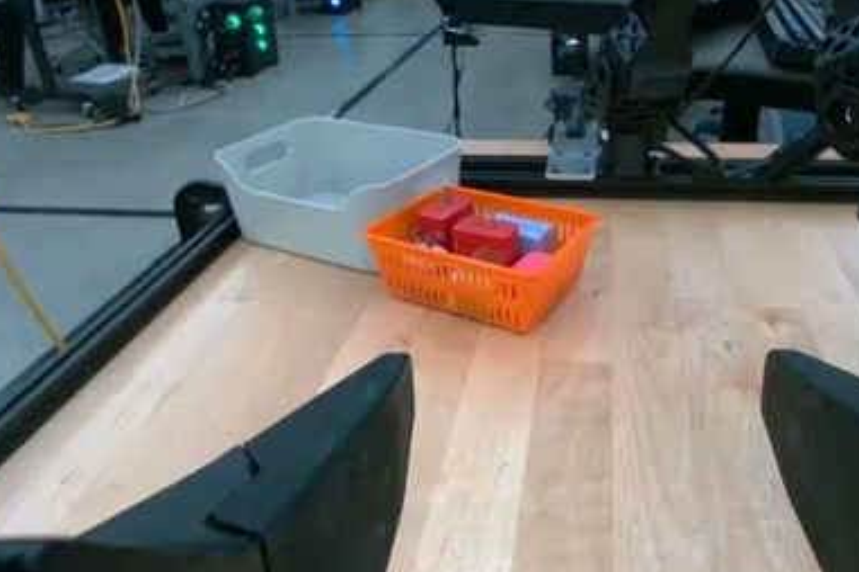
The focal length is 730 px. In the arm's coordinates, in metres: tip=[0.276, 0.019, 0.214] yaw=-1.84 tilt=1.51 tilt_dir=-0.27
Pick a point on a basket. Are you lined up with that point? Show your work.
Basket: at (470, 287)
Going straight down, the gripper lands: below the image
Offset right in the image ~ -0.049 m
Offset up in the image ~ 0.374 m
Image right, in the arm's axes = (cos(yaw), sin(yaw)) = (cos(-1.84), sin(-1.84)) = (-0.266, -0.964)
Image up, in the arm's axes = (-sin(yaw), cos(yaw)) = (0.964, -0.266)
Move = offset right * image right + offset up * image up = -0.049 * (-0.266, -0.964) + 0.374 * (0.964, -0.266) = (0.374, -0.052) m
Target = tip + move = (0.276, 0.019) + (0.374, -0.052) = (0.650, -0.033) m
Length of the move = sqrt(0.374**2 + (-0.052)**2) = 0.378 m
Lined up (within 0.02 m)? 0.378 >= 0.02, so no
